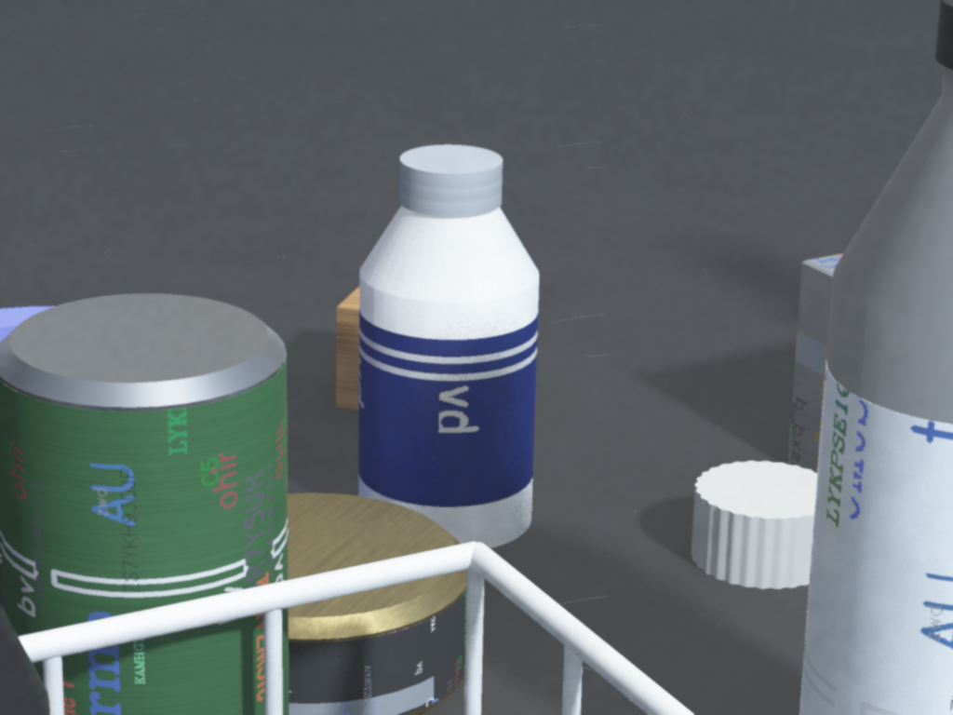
Less than 50 cm between the lens and the point at column 508, row 535?
[a] Yes [b] No
b
What distance is there between the point at column 855, row 594 and the cap near column 755, row 523?
[a] 35.3 cm [b] 8.4 cm [c] 17.2 cm [d] 4.1 cm
c
What distance is the bottle near column 449, row 352 from the camera at?
[a] 71.9 cm [b] 44.1 cm
a
How far is the bottle near column 449, row 352 from the point at column 364, row 392?
[a] 3.6 cm [b] 6.2 cm [c] 2.1 cm
a
Could you check if the point at column 317, row 422 is closer to the camera than 60 cm?
[a] No [b] Yes
a
